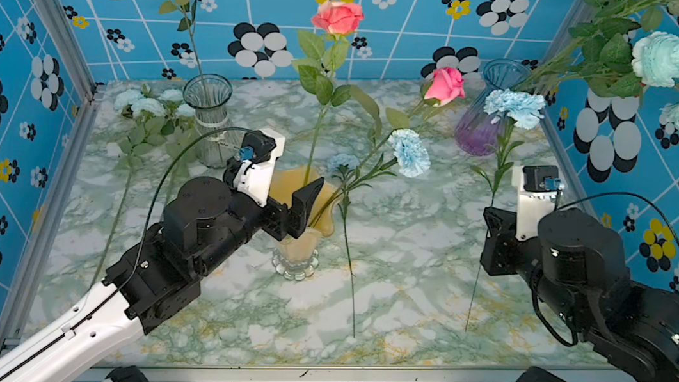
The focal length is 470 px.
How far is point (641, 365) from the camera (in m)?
0.428
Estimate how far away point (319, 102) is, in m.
0.771
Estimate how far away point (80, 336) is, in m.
0.461
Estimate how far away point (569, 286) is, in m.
0.479
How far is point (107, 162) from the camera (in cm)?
107.6
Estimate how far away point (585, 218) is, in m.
0.481
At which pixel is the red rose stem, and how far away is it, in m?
(333, 20), 0.737 m
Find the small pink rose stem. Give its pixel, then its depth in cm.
(444, 87), 63.0 cm
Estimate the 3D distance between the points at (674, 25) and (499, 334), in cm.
62.9
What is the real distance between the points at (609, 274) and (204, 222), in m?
0.398
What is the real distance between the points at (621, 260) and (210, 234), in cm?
41.1
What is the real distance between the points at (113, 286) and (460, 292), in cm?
66.6
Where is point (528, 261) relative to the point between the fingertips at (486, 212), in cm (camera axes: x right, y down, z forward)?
-0.5, 3.6, -12.7
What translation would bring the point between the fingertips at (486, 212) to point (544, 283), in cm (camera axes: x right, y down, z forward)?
-0.2, 5.2, -15.5
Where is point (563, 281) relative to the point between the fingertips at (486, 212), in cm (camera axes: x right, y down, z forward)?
-0.7, 3.6, -20.0
